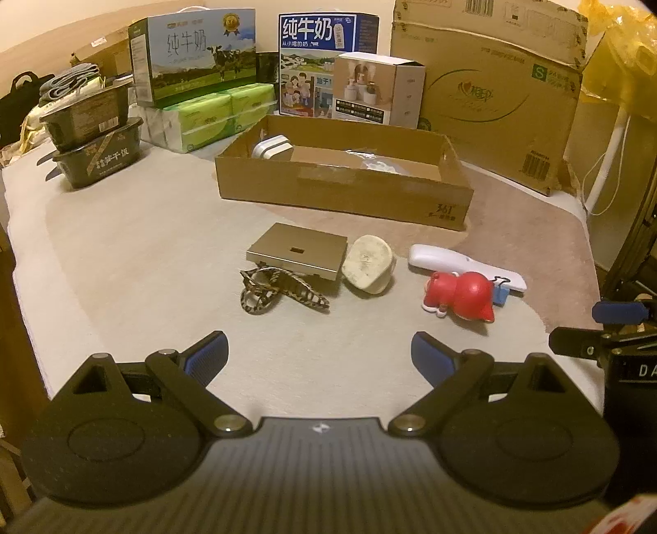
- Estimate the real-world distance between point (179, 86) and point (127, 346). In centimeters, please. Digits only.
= 51.9
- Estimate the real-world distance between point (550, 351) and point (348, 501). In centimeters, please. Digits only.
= 30.4
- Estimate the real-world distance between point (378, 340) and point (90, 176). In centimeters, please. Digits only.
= 57.5
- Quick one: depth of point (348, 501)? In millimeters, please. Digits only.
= 39
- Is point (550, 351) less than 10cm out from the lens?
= No.
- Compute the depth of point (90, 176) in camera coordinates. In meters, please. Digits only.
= 0.448
